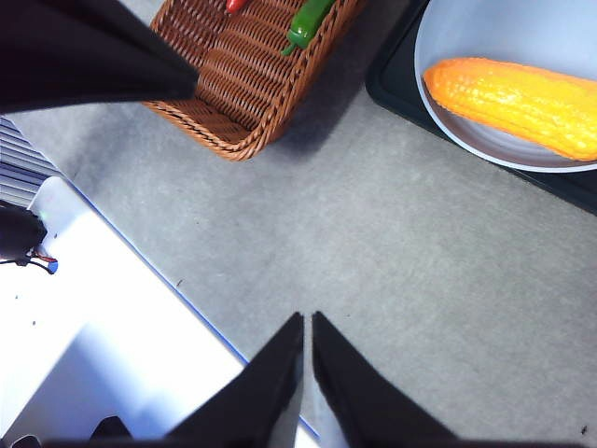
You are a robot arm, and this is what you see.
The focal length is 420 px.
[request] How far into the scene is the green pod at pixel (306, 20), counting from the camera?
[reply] 35.8 cm
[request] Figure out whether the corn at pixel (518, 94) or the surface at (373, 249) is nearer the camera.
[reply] The corn at pixel (518, 94)
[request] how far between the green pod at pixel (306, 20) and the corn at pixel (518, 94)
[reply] 18.4 cm
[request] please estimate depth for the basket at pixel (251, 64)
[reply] 42.4 cm
